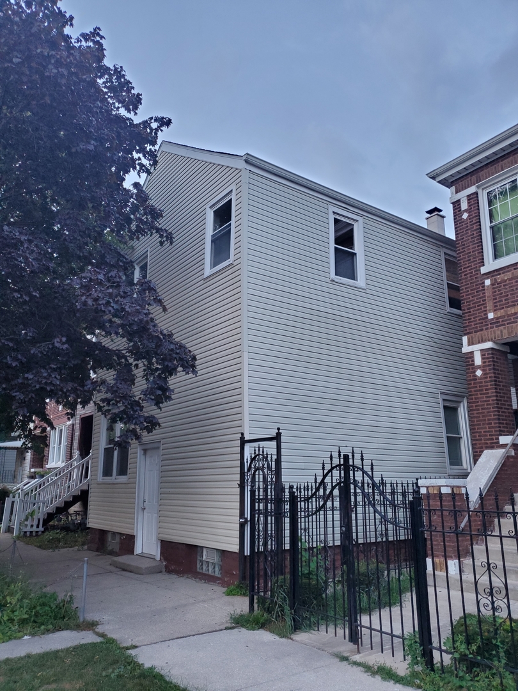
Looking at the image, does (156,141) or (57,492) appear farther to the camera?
(57,492)

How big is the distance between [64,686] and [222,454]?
5.07 metres

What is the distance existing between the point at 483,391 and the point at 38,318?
8.41m

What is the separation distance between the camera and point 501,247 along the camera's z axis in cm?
1124

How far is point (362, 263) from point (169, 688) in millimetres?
9148

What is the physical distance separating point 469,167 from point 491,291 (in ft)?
9.07

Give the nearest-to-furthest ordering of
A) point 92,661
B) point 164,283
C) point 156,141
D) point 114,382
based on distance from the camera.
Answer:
point 92,661 → point 114,382 → point 156,141 → point 164,283

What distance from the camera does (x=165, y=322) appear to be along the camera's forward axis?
40.9ft

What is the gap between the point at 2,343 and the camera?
8039 millimetres

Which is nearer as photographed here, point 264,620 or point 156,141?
point 264,620

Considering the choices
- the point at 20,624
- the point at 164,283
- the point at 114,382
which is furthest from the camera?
the point at 164,283

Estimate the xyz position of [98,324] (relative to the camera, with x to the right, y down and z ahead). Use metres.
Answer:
(-2.57, -0.33, 8.83)

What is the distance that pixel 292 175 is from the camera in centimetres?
1099

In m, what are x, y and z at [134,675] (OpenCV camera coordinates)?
(-1.14, 3.03, 5.04)

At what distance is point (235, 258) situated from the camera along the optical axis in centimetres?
1012

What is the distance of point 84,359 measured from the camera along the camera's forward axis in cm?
930

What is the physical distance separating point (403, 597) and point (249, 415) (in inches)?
141

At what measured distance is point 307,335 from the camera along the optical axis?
10492 mm

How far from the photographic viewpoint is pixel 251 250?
10.0 meters

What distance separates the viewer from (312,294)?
10.8 metres

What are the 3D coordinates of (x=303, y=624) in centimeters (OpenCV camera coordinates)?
(53, 331, 653)

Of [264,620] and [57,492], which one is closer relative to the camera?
[264,620]

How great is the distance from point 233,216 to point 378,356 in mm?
4245
